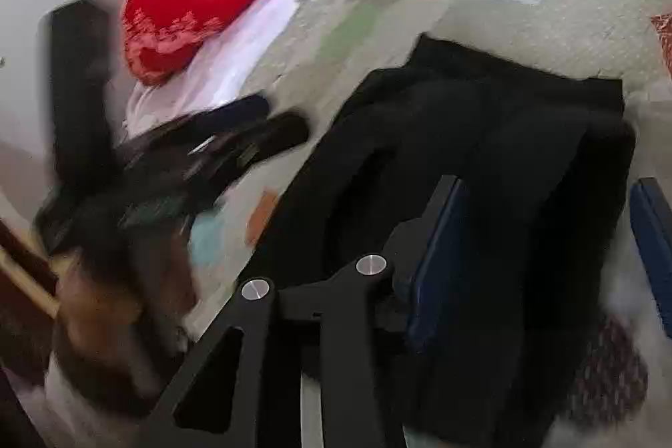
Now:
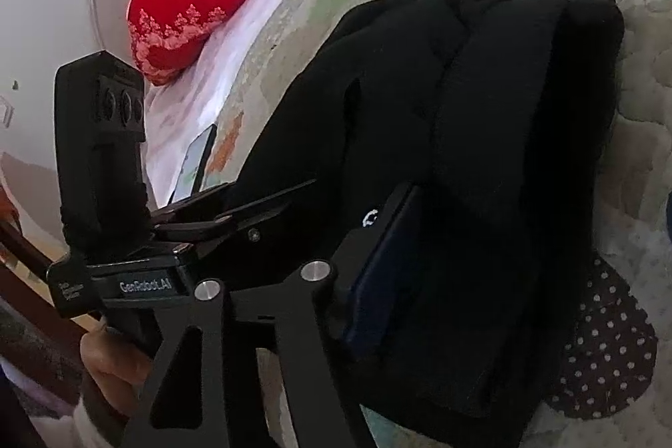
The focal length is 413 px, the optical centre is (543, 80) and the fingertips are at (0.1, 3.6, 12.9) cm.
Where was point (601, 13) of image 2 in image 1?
[618, 128]
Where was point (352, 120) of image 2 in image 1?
[372, 182]
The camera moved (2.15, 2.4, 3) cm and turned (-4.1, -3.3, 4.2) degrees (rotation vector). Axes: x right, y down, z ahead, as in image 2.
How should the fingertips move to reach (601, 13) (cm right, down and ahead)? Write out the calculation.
Match in image 1: (618, 128)
Lens distortion: small
Corrected for the turn = (618, 128) rotated by (4.1, 3.3, -4.2) degrees = (645, 92)
Shift in y = 92 − 13 = 79 px
Pixels from centre = 92 − 80 = 12 px
Depth = (focal length × move down − pixels from centre × move ahead) / shift = (413 × 2.4 − 12 × 3) / 79 = (991.2 − 36) / 79 = 955.2 / 79 = 12.1 cm
Right of the camera = (x − centre x) × depth / focal length = (601 − 543) × 12.1 / 413 = 1.7 cm
Down from the camera = (y − centre y) × depth / focal length = (13 − 80) × 12.1 / 413 = -2.0 cm
Offset = (right, down, depth) − fingertips = (1.7, -2.0, 12.1) − (0.1, 3.6, 12.9) = (1.6, -5.6, -0.8) cm
If I closed now, would that point be between the fingertips? no
